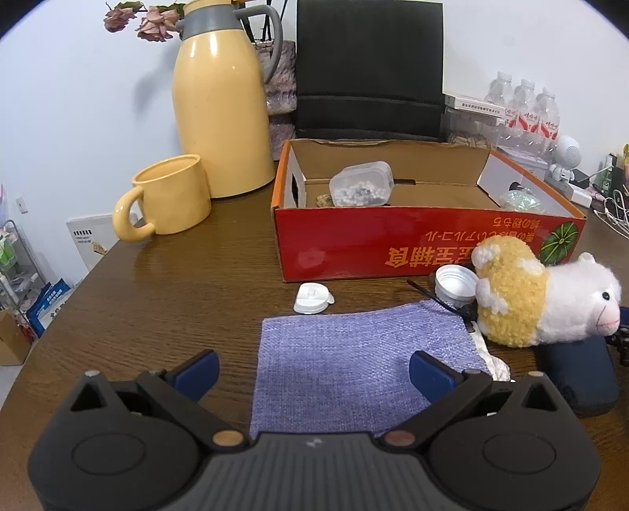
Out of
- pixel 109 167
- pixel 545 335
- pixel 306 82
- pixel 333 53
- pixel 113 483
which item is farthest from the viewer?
pixel 109 167

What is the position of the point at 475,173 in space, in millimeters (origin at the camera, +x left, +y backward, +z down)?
(-263, -403, -182)

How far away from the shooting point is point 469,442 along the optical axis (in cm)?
5.3

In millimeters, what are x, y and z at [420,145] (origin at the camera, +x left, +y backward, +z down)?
(-156, -378, -206)

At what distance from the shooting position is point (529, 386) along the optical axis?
72 millimetres

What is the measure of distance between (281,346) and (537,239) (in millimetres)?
258

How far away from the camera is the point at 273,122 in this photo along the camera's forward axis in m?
0.476

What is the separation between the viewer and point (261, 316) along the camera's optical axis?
8.88 inches

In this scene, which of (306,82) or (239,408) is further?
(306,82)

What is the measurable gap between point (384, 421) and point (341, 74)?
50.7 centimetres

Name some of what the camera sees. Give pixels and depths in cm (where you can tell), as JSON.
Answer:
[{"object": "white cap", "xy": [313, 298], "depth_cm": 22.4}, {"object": "plush animal", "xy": [542, 298], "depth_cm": 14.5}, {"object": "purple cloth", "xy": [353, 361], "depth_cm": 18.5}, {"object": "red cardboard box", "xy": [413, 247], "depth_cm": 22.8}, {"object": "clear tub", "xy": [361, 188]}, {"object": "yellow jug", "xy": [220, 102], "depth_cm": 31.6}]

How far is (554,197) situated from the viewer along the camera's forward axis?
254 millimetres

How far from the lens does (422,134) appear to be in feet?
1.457

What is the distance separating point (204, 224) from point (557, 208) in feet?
1.447

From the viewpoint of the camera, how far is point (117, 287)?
0.262 meters

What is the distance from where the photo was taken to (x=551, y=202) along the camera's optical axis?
0.260 meters

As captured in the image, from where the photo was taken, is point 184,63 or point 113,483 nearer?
point 113,483

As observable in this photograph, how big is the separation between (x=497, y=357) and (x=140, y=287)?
1.066 ft
